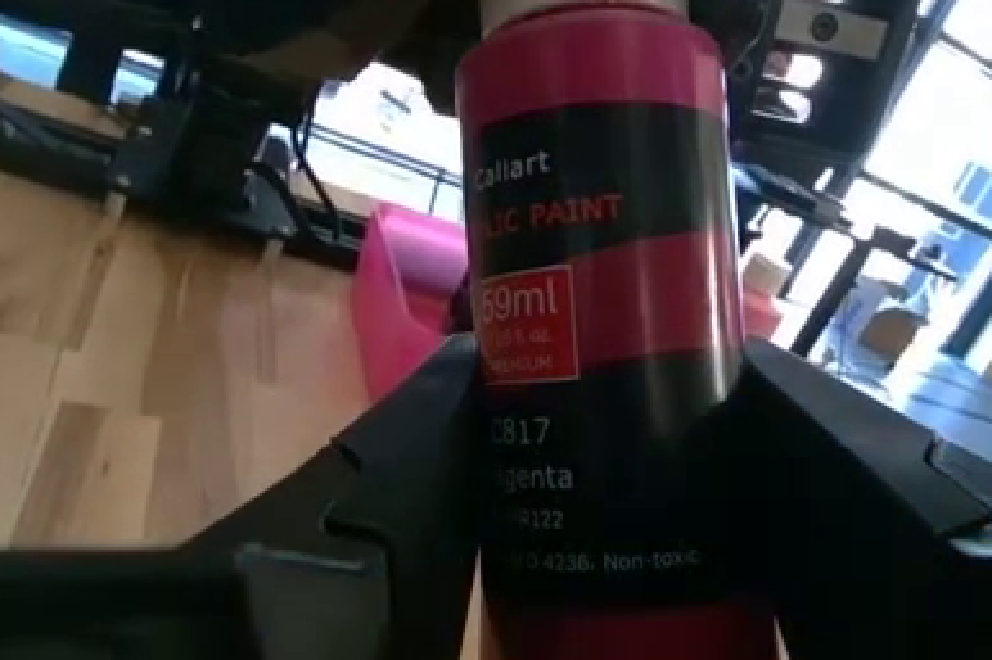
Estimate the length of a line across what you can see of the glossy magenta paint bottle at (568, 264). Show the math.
Actual size ≈ 3.0 cm
Edge pixels: (468, 272), (737, 253)
Apparent size = √((737 − 468)² + (272 − 253)²) = 270 px
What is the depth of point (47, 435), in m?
0.353
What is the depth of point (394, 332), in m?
0.471
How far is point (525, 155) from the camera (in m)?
0.089
